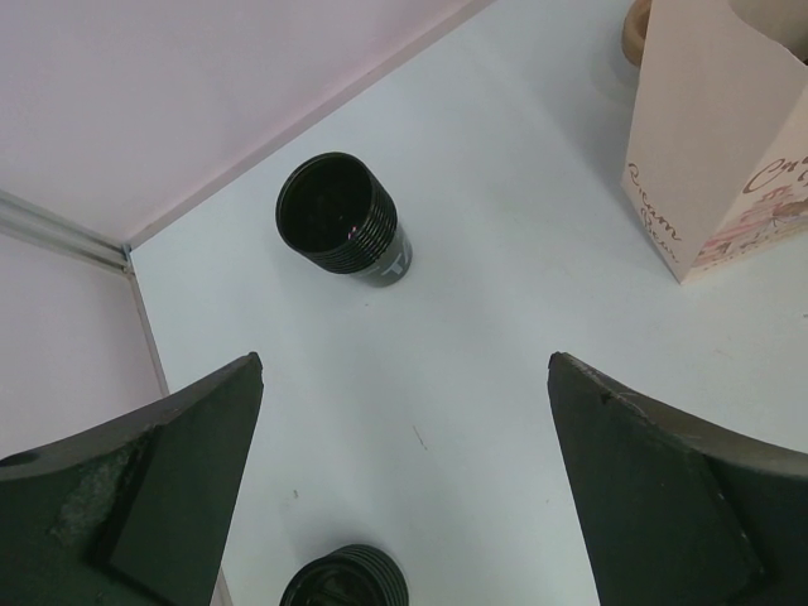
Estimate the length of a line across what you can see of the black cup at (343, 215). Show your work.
Physical size ≈ 13.9 cm
Edge pixels: (287, 179), (411, 259)
Size in the image = √((411 - 287)² + (259 - 179)²) = 148 px
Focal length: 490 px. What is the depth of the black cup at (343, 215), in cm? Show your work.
Depth = focal length · physical size / size in the image = 490 · 13.9 / 148 = 46.0 cm
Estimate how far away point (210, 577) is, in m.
0.11
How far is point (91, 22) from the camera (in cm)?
42.6
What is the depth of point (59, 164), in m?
0.52
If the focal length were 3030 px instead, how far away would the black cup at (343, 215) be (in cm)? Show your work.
Depth = focal length · physical size / size in the image = 3030 · 13.9 / 148 = 284.6 cm
